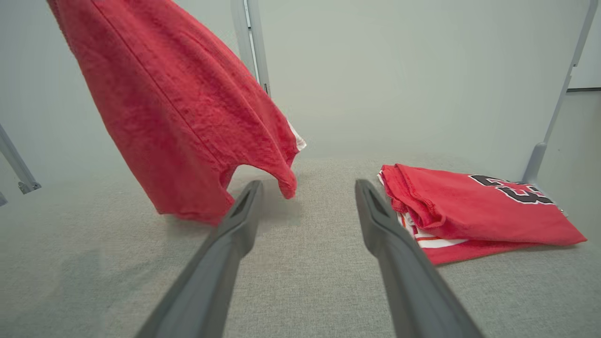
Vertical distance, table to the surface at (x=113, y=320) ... 0.0 in
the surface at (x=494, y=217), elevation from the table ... 1.1 in
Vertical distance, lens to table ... 8.9 in
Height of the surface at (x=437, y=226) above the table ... 1.5 in
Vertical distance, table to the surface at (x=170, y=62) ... 8.5 in
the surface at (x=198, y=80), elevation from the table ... 7.7 in
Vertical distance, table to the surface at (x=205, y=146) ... 5.2 in
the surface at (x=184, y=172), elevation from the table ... 3.8 in
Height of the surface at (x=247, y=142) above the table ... 4.9 in
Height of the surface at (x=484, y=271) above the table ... 0.0 in
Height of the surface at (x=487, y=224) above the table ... 1.2 in
